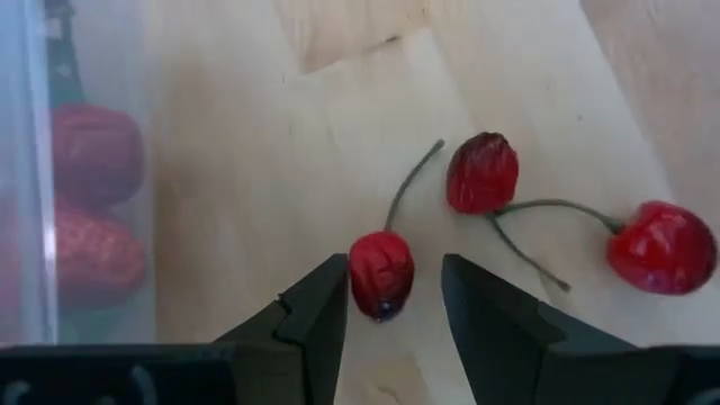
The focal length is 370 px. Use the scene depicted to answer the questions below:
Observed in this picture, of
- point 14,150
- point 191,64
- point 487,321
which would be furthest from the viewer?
point 191,64

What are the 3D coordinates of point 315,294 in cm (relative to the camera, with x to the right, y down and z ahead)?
(-1.0, 1.9, 7.7)

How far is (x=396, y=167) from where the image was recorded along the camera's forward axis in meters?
0.113

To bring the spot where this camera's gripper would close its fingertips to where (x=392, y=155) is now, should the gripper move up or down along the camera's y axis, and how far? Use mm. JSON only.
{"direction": "up", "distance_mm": 35}

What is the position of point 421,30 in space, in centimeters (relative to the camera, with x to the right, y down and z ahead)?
(1.8, -5.6, 11.5)

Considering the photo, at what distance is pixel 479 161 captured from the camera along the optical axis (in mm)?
98

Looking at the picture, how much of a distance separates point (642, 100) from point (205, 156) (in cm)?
13.8

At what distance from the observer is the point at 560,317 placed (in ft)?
0.222

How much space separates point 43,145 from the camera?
0.102 metres

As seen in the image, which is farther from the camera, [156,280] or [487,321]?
[156,280]

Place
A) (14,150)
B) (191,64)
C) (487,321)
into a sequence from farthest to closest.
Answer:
1. (191,64)
2. (14,150)
3. (487,321)

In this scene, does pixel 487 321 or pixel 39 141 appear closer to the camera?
pixel 487 321

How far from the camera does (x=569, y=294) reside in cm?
10.8

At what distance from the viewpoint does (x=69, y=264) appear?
100 millimetres

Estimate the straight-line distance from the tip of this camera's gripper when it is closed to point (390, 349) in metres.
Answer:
0.024

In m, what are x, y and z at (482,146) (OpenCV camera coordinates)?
(0.032, -0.016, 0.100)

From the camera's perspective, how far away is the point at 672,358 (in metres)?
0.036

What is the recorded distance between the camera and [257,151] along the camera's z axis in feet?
0.384

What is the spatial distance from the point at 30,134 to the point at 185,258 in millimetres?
54

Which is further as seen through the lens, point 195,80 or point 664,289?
point 195,80

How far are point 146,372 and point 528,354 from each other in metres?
0.057

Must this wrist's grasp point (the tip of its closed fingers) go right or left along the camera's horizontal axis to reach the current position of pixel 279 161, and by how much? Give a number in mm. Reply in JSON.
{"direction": "left", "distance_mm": 37}

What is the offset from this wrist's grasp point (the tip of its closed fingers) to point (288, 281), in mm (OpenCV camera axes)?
(-33, 4, 4)

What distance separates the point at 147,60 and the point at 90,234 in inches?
2.41

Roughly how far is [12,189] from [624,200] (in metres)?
0.174

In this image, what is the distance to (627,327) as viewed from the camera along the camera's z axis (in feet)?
0.347

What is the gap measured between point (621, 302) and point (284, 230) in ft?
0.340
